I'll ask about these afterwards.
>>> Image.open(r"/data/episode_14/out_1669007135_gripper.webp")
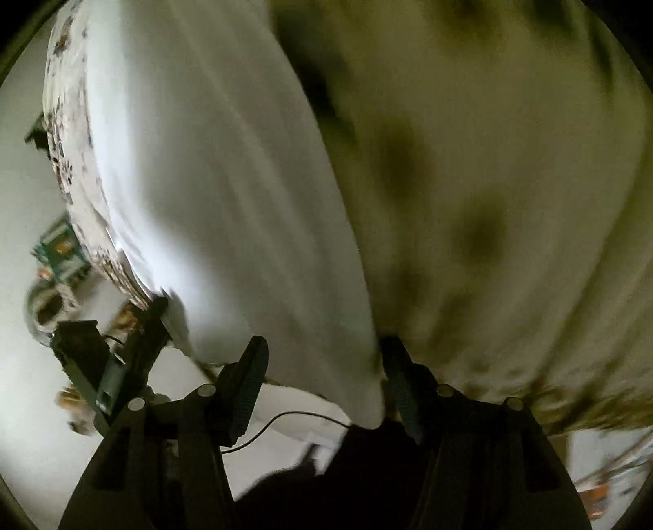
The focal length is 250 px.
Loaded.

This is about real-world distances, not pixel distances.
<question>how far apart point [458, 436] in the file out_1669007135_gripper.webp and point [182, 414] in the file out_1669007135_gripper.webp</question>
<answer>3 in.</answer>
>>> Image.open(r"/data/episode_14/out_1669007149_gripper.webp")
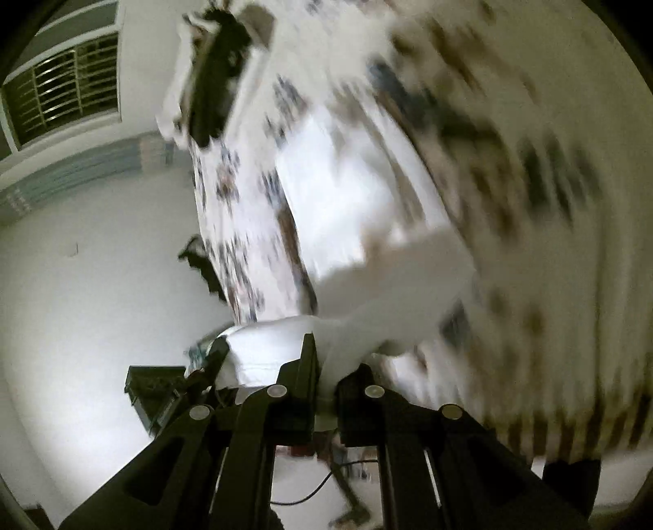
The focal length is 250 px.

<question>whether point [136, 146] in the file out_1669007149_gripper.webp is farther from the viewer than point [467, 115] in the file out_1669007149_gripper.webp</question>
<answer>Yes.</answer>
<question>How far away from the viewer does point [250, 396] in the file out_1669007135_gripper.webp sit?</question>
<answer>3 in.</answer>
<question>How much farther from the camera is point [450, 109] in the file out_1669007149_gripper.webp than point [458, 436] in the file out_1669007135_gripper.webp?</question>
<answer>4 in.</answer>
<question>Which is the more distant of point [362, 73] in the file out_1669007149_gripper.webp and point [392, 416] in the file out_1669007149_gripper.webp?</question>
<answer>Point [362, 73] in the file out_1669007149_gripper.webp.</answer>
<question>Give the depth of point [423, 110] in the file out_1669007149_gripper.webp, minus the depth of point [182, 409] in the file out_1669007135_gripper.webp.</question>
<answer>4 in.</answer>
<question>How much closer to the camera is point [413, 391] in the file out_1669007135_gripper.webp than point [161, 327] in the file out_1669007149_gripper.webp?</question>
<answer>60 in.</answer>
